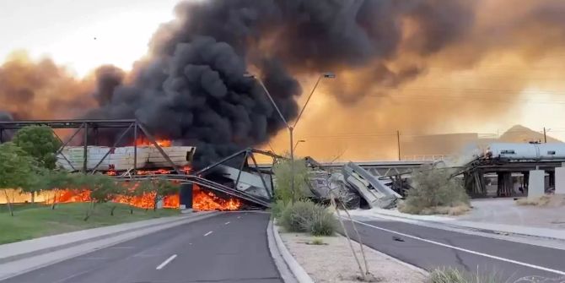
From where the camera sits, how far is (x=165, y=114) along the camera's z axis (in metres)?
74.4

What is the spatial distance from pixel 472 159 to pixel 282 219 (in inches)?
1859

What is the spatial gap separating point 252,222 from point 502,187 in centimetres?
4482

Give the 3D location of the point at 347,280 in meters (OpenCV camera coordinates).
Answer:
(1.11, 2.37, 9.12)

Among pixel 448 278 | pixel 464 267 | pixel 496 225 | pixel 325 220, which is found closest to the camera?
pixel 448 278

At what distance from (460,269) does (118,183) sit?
120 feet

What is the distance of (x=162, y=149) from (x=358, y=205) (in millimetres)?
28396

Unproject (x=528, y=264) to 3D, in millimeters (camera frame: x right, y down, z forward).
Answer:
(5668, 2839, 12344)

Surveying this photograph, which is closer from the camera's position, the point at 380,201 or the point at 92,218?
the point at 92,218

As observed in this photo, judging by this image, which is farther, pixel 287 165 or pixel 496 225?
pixel 287 165

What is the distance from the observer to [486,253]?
15008mm

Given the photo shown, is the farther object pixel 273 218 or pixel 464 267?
pixel 273 218

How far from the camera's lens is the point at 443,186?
4269 centimetres

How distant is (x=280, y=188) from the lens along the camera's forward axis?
1540 inches

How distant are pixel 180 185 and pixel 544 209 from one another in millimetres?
46293

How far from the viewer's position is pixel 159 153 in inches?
3078

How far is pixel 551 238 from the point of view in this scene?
19.2 m

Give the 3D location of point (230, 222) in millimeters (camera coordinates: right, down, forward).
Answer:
(-3633, 5671, 37500)

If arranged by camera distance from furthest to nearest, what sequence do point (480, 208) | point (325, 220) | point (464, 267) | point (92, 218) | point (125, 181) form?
point (125, 181), point (480, 208), point (92, 218), point (325, 220), point (464, 267)

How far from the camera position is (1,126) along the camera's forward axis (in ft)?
234

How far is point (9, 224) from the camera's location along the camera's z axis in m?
22.6

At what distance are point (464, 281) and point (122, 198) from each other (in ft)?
146

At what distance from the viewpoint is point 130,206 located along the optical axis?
161 ft
